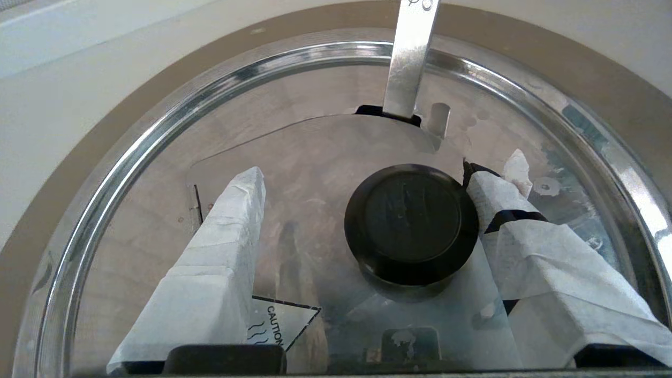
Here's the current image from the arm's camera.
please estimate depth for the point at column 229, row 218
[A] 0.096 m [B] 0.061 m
A
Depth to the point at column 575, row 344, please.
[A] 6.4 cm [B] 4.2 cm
A
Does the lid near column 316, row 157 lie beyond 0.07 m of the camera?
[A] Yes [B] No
A
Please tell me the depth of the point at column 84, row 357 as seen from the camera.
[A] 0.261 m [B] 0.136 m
B
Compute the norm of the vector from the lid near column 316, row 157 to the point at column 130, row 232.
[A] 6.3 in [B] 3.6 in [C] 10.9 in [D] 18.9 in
B
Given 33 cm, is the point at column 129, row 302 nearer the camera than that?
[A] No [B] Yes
B
